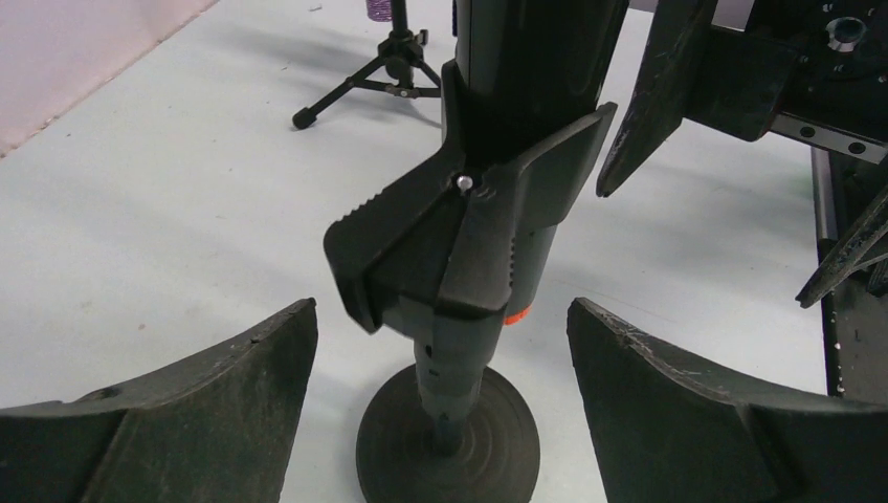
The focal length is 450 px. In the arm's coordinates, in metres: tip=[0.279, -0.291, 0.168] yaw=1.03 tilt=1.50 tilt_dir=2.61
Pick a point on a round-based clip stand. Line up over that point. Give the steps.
Round-based clip stand: pixel (488, 474)
Spot straight below the gripper: (442, 309)
Error right in the image ≈ 0.021 m
Error up in the image ≈ -0.026 m
Image right, in the arm's axes = (cos(yaw), sin(yaw)) = (cos(1.03), sin(1.03)) = (0.515, 0.857)
Image up, in the arm's axes = (-sin(yaw), cos(yaw)) = (-0.857, 0.515)
Move = error right × image right + error up × image up = 0.021 × (0.515, 0.857) + (-0.026) × (-0.857, 0.515) = (0.033, 0.005) m
Target = tip + move = (0.279, -0.291) + (0.033, 0.005) = (0.312, -0.286) m
Distance to move = √(0.033² + 0.005²) = 0.033 m
Lined up before moving (within 0.02 m)? 0.033 ≥ 0.02, so no
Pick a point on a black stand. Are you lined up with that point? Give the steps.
Black stand: pixel (399, 57)
Spot straight below the gripper: (442, 309)
Error right in the image ≈ -0.043 m
Error up in the image ≈ 0.309 m
Image right, in the arm's axes = (cos(yaw), sin(yaw)) = (cos(1.03), sin(1.03)) = (0.515, 0.857)
Image up, in the arm's axes = (-sin(yaw), cos(yaw)) = (-0.857, 0.515)
Move = error right × image right + error up × image up = -0.043 × (0.515, 0.857) + 0.309 × (-0.857, 0.515) = (-0.287, 0.122) m
Target = tip + move = (0.279, -0.291) + (-0.287, 0.122) = (-0.008, -0.169) m
Distance to move = √((-0.287)² + 0.122²) = 0.312 m
Lined up (within 0.02 m)? 0.312 ≥ 0.02, so no
